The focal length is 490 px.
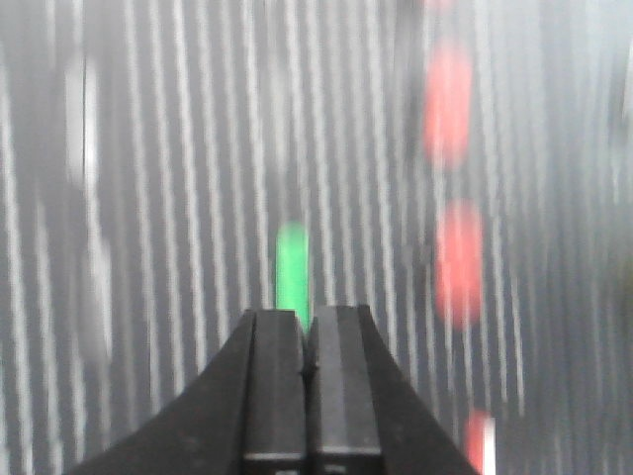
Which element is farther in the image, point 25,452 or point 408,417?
point 25,452

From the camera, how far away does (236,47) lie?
13.54 inches

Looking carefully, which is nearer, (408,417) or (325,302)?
(408,417)

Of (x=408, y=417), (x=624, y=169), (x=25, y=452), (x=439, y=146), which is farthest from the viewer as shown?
(x=624, y=169)

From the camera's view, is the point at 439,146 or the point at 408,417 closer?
the point at 408,417

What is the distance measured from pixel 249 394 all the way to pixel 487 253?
0.345 meters

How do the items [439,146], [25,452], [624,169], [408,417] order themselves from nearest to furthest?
1. [408,417]
2. [25,452]
3. [439,146]
4. [624,169]

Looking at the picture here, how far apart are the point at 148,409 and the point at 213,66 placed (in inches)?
9.22

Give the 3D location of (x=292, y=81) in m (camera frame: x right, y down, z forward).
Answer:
(-0.009, -0.097, 0.354)

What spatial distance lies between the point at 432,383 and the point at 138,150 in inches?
10.84

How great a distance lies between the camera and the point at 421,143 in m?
0.379

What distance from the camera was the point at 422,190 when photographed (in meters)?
0.379

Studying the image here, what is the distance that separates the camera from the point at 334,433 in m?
0.074

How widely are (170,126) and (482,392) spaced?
1.017 feet

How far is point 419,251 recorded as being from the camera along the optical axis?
1.237ft

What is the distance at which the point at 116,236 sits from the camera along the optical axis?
319 mm

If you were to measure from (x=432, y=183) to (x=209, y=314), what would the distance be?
0.195m

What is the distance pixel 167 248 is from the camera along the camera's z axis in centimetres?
32.8

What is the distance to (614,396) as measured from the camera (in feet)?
1.384

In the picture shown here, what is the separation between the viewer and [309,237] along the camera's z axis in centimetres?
35.4

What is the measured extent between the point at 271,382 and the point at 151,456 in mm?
28

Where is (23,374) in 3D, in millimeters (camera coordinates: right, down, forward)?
(-175, 99, 305)

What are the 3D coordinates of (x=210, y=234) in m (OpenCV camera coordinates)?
(-0.065, 0.013, 0.336)
